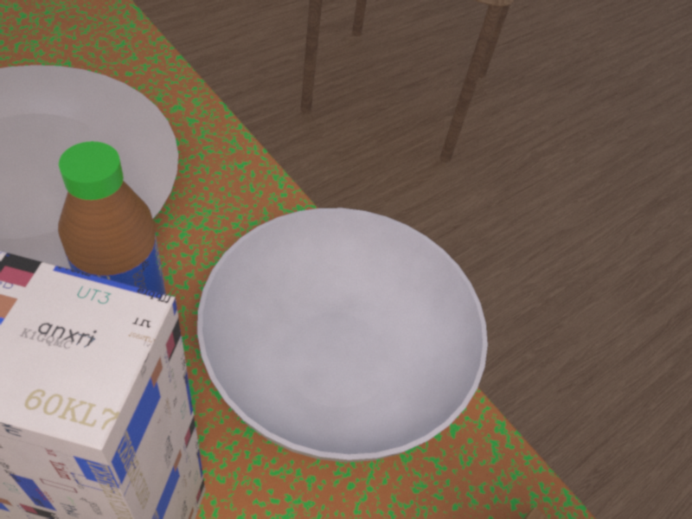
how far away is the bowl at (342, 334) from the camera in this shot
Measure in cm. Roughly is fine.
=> 48 centimeters.
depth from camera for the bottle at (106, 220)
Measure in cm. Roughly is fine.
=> 35 centimeters.
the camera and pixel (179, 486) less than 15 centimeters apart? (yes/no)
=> No.
